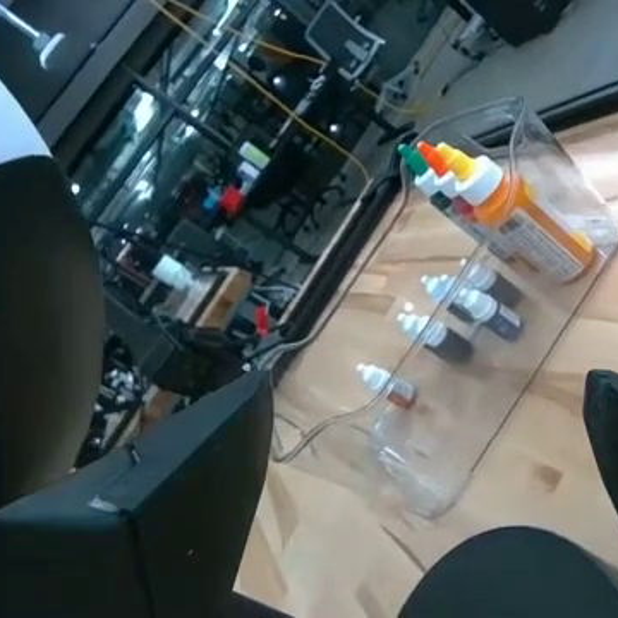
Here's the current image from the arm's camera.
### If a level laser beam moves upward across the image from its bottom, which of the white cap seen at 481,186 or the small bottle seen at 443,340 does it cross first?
The small bottle

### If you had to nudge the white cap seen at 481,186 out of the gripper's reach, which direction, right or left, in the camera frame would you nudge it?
Right

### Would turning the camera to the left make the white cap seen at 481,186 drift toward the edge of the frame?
Yes

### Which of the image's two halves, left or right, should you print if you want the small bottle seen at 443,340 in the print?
Right

